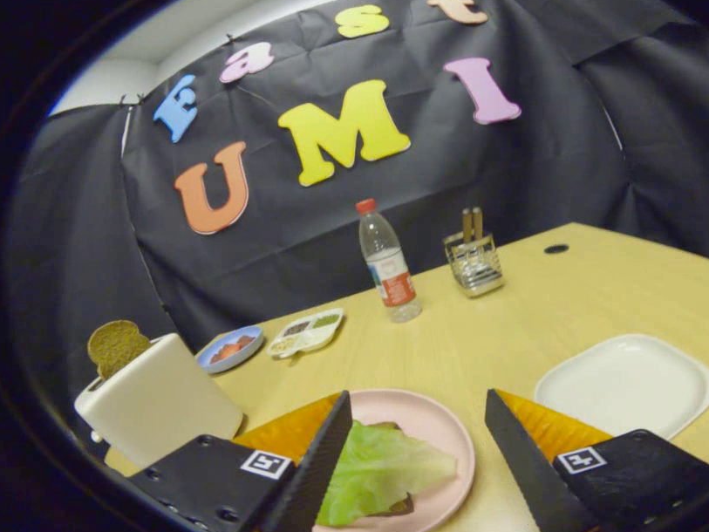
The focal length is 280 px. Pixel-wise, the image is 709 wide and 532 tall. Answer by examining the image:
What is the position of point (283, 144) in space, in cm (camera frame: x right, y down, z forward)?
(-25.1, -43.9, 80.8)

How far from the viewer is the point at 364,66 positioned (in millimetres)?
711

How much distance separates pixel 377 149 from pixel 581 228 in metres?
0.621

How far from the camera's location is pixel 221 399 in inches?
11.90

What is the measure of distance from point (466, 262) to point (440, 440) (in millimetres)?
332

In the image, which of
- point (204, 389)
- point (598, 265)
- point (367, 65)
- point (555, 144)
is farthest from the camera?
point (367, 65)

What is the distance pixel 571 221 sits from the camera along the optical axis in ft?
2.249

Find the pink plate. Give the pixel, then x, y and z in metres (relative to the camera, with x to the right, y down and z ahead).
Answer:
(445,441), at (0.058, 0.153, 0.164)

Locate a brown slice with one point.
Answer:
(116,346)

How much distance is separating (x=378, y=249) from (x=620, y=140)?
35.57 inches

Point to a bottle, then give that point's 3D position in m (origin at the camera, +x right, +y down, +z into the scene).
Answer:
(388,262), at (0.053, -0.006, 0.443)

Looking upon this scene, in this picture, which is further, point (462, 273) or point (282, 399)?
point (462, 273)

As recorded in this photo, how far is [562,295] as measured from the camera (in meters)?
0.318

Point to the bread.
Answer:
(402, 505)

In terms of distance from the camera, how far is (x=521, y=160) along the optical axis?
2.282 ft

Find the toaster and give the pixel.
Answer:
[156,401]

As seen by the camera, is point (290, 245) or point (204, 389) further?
point (290, 245)

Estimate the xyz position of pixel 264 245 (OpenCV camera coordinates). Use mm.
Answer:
(-291, -74, 866)

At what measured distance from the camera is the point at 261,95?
779 mm

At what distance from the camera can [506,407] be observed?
0.101 meters

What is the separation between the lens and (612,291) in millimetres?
256

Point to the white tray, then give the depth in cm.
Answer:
(625, 385), 11.7 cm

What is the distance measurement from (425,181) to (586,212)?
543 millimetres
